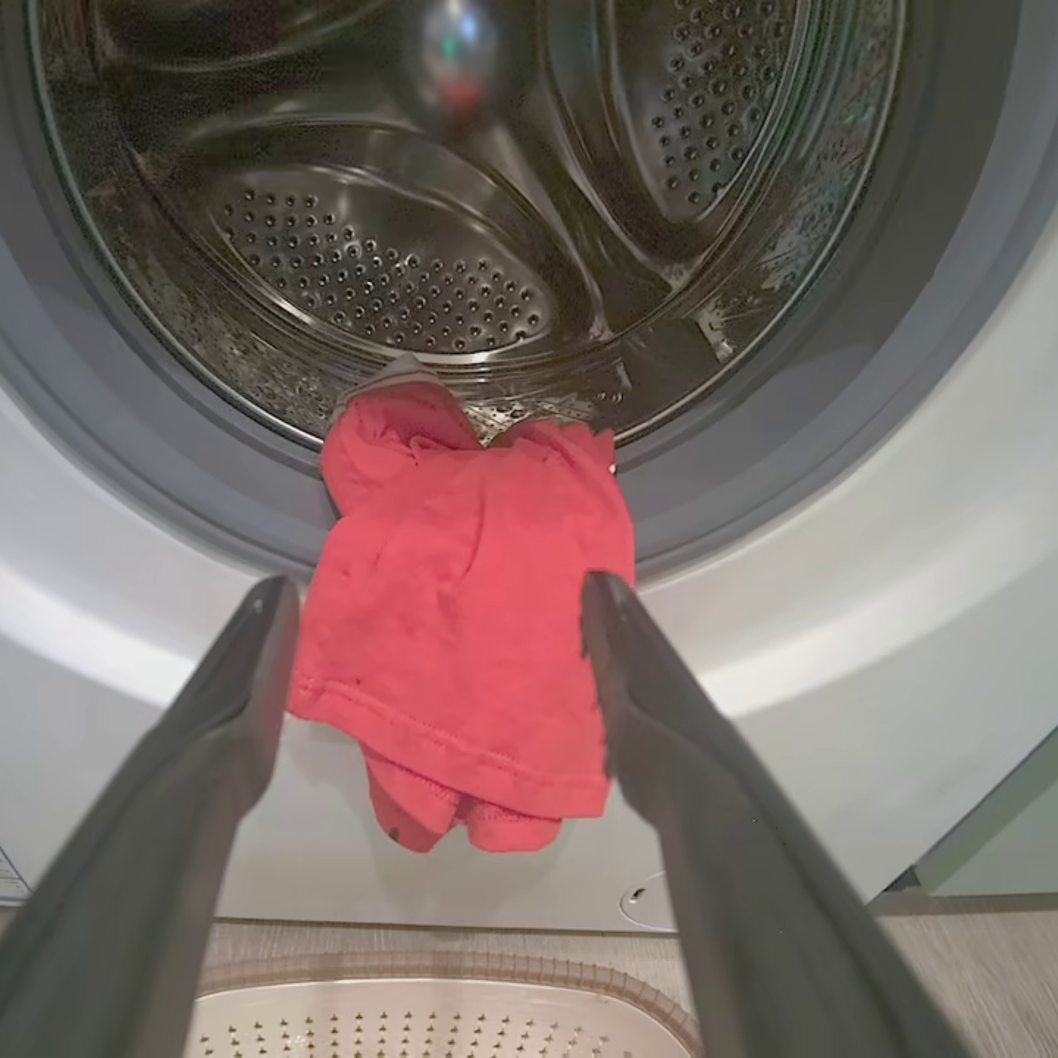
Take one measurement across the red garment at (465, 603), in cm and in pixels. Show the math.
Physical size ~ 15.5 cm
Edges: (438, 838), (484, 448)
Size in pixels = sqrt((484 - 438)**2 + (838 - 448)**2) = 393 px
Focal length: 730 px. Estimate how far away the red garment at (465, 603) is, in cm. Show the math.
Distance from the camera = focal length * physical size / size in pixels = 730 * 15.5 / 393 = 28.8 cm
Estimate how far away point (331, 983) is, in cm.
34.6
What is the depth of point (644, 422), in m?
0.320
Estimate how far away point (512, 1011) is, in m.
0.362
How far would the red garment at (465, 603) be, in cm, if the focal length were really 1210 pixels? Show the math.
Distance from the camera = focal length * physical size / size in pixels = 1210 * 15.5 / 393 = 47.7 cm
